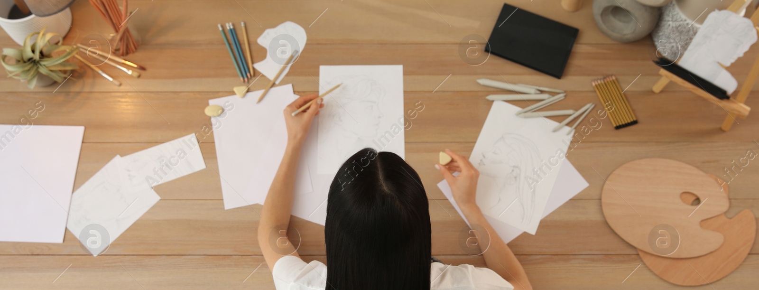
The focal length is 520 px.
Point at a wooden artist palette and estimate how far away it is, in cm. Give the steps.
Pixel: (663, 206)
Edge pixels: (604, 187), (723, 237)
Apparent size = sqrt((723 - 604)**2 + (237 - 187)**2) = 129 px
True size ~ 30.3 cm
Distance from the camera = focal length * true size / apparent size = 520 * 30.3 / 129 = 122.1 cm
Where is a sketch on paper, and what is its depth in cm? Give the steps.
Pixel: (516, 166)
Edge pixels: (516, 227), (518, 107)
Apparent size = sqrt((518 - 516)**2 + (227 - 107)**2) = 120 px
True size ~ 29.3 cm
Distance from the camera = focal length * true size / apparent size = 520 * 29.3 / 120 = 127.0 cm
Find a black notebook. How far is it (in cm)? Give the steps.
Pixel: (532, 40)
Edge pixels: (493, 27), (569, 53)
Apparent size = sqrt((569 - 493)**2 + (53 - 27)**2) = 80 px
True size ~ 21.1 cm
Distance from the camera = focal length * true size / apparent size = 520 * 21.1 / 80 = 137.2 cm
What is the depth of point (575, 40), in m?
1.388
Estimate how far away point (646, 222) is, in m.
1.215
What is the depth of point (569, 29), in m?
1.394
